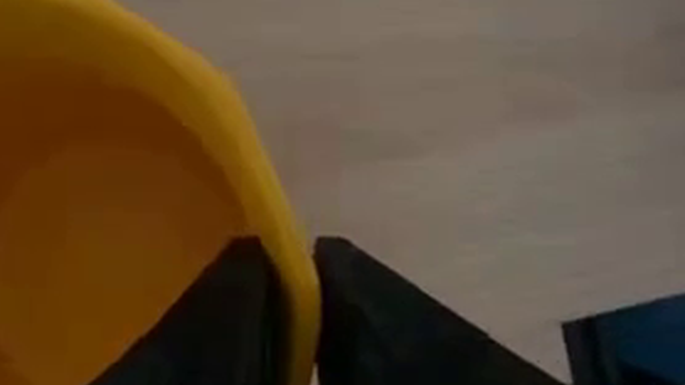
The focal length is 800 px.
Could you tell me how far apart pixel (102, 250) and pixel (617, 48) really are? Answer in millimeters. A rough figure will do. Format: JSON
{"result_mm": 137}
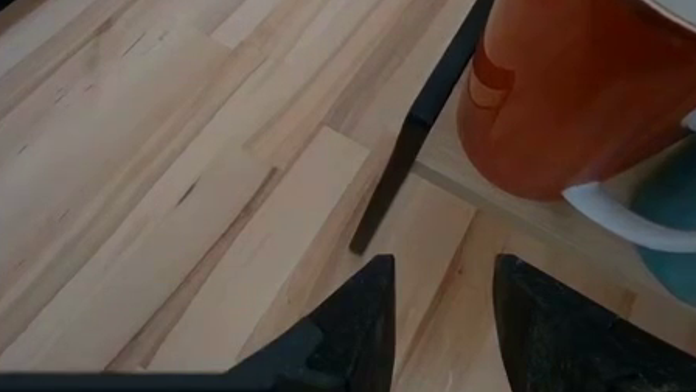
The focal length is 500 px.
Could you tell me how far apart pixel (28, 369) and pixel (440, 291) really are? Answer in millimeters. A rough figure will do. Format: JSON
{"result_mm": 251}
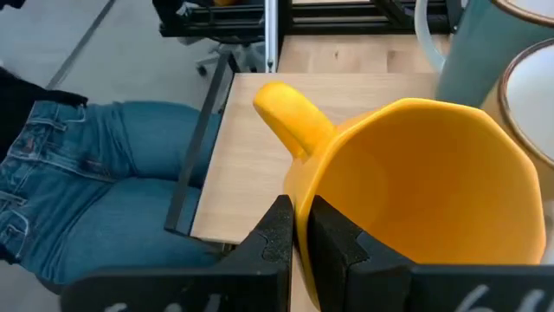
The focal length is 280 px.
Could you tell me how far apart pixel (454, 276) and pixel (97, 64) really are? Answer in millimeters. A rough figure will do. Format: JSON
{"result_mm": 2210}
